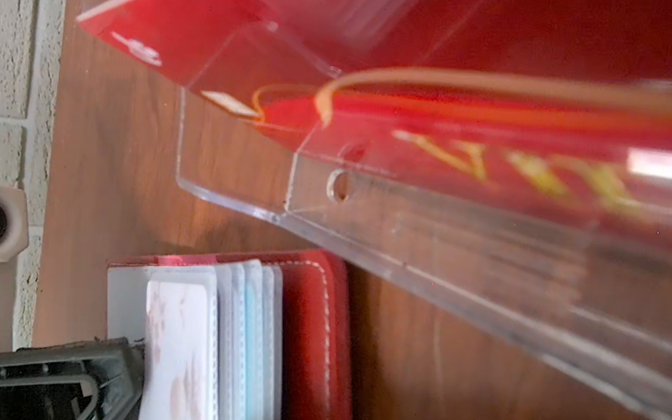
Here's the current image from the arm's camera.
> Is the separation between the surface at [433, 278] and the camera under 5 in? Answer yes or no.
yes
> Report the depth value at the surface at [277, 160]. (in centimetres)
About 11.9 cm.
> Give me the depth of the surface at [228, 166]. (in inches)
The surface at [228, 166] sits about 5.5 in away.
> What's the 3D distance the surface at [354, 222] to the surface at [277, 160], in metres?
My estimate is 0.033 m.
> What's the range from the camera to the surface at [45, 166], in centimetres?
About 46.8 cm from the camera.
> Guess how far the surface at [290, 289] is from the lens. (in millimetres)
Around 102 mm.
